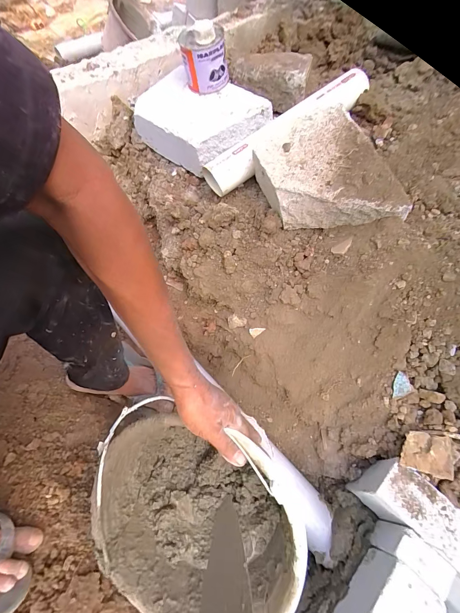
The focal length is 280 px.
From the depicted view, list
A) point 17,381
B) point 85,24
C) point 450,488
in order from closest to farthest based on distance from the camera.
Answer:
point 450,488 → point 17,381 → point 85,24

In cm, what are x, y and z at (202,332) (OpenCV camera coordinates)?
(-6.8, 6.6, 71.7)

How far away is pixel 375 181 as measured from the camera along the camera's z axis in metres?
0.499

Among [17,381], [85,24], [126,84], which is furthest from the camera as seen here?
[85,24]

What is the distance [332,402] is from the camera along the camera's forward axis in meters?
0.585

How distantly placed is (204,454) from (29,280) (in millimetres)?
431

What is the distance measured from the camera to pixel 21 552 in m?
0.407

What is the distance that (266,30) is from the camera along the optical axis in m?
0.865

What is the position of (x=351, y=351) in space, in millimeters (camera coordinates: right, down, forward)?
(241, 90, 562)

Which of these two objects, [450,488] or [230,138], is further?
[230,138]

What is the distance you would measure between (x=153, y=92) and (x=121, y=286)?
2.074 ft

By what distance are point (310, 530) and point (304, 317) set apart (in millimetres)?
411

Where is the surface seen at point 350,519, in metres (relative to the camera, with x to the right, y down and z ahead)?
(0.220, 0.390, 0.519)

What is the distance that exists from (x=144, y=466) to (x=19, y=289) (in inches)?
13.78

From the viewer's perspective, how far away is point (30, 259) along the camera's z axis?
0.272 m

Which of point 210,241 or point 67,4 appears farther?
point 67,4

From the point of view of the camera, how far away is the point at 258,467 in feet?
1.183

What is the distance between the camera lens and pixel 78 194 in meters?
0.205

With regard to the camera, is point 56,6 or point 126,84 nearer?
point 126,84

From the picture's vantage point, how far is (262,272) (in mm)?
619

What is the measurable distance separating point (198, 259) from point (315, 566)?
64.4 centimetres

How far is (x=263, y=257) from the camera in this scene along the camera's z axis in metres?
0.606

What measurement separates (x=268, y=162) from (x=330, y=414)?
522mm
